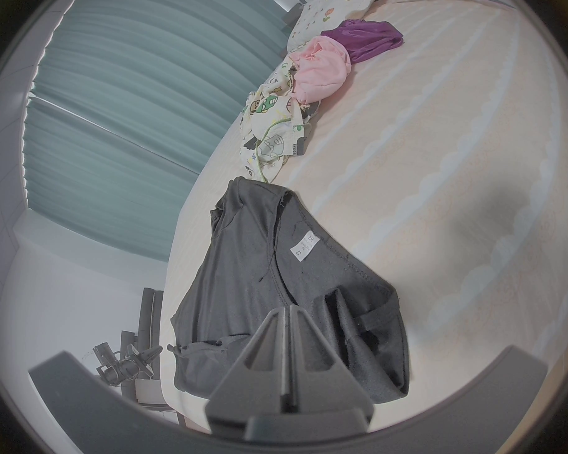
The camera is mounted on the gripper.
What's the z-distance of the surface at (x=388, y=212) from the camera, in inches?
4.9 in
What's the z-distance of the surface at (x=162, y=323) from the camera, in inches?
26.0 in
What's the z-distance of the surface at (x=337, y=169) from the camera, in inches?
7.2 in
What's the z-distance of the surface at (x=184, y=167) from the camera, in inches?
53.9 in
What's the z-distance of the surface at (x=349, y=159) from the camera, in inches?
6.8 in
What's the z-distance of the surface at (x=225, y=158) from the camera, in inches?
25.2 in
